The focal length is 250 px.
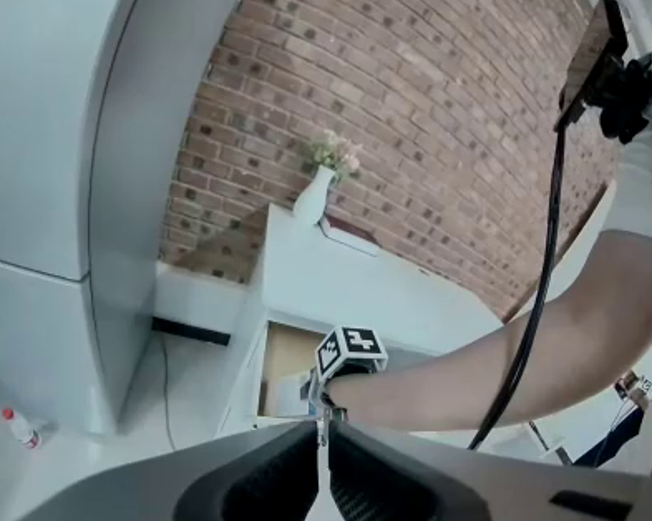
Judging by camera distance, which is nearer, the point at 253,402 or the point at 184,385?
the point at 253,402

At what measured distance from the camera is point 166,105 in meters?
0.52

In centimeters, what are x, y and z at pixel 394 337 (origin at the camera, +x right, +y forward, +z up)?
(16.6, 57.2, -18.4)

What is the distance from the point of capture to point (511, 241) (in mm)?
1366

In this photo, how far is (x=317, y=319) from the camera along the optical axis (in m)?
0.50

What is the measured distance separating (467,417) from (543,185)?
1644 mm

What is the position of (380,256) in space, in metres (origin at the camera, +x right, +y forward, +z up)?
(0.239, 1.085, 0.021)

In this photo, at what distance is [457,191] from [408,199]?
0.869ft

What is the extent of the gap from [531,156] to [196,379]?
2.07 m

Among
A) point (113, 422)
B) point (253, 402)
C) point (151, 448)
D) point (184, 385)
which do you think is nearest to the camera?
point (253, 402)

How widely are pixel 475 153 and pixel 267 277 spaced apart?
113.1 centimetres

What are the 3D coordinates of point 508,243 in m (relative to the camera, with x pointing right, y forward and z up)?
(1.130, 1.368, 0.140)

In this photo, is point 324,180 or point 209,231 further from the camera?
point 209,231

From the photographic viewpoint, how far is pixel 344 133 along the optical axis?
3.069 ft

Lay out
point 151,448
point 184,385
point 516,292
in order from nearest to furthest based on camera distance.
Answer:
point 151,448
point 184,385
point 516,292

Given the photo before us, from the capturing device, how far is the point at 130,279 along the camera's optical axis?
64.3 cm

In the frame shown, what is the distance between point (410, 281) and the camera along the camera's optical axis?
1.01 m

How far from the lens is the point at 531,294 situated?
5.257 ft

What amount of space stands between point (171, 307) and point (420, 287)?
1.16m

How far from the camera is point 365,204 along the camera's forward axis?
1.10 m

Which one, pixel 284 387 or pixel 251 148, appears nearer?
pixel 284 387

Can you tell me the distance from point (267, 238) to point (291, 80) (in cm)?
59.5

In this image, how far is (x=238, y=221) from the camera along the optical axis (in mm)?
1018
